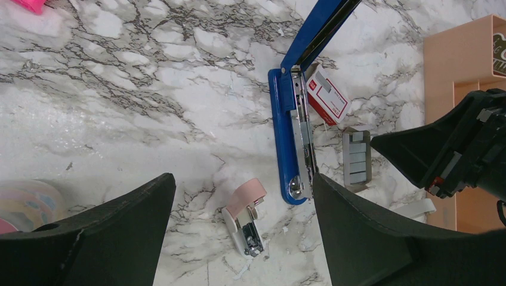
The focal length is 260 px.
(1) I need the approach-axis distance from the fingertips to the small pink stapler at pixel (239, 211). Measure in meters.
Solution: roughly 0.016 m
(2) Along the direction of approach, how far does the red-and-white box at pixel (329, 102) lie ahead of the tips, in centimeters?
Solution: roughly 15.1 cm
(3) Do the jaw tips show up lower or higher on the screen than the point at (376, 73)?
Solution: lower
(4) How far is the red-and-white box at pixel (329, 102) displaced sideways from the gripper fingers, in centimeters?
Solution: 9.5 cm to the right
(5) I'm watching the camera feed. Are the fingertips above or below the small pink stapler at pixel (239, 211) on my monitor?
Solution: above
